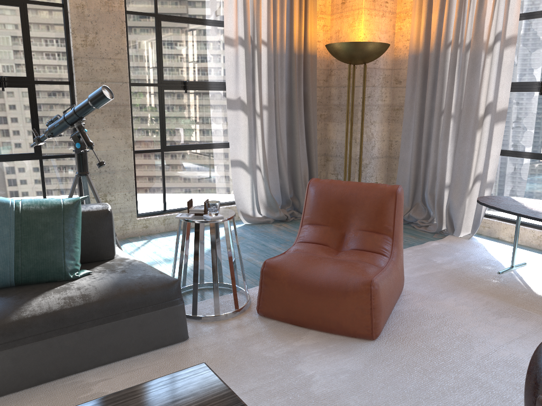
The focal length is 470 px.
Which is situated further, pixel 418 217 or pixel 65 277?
pixel 418 217

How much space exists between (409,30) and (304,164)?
1.85 meters

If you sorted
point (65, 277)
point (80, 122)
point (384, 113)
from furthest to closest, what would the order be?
point (384, 113), point (80, 122), point (65, 277)

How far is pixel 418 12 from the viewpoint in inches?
189

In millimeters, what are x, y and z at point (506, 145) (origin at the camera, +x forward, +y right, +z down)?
(4451, 2231, -545)

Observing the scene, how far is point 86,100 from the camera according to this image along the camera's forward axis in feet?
11.2

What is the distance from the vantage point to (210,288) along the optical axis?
3332 mm

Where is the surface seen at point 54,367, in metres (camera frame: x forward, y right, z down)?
(2.21, -1.02, 0.77)

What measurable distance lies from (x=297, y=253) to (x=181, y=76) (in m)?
2.47

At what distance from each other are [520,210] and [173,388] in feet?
9.33

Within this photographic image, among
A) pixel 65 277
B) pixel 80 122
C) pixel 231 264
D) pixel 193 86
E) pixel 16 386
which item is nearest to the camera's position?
pixel 16 386

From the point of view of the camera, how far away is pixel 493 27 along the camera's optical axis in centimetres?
412

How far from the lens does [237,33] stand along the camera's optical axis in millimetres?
4634

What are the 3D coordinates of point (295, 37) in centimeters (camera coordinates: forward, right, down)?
(492, 25, -173)

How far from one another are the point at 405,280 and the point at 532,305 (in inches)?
32.3

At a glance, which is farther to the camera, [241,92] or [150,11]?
[241,92]

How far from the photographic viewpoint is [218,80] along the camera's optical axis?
4.82 m

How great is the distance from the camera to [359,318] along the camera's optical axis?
8.52 ft

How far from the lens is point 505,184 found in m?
4.50

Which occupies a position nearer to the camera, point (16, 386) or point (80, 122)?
point (16, 386)

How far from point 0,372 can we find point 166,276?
34.4 inches

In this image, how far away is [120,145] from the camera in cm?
431

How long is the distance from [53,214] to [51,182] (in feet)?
5.97
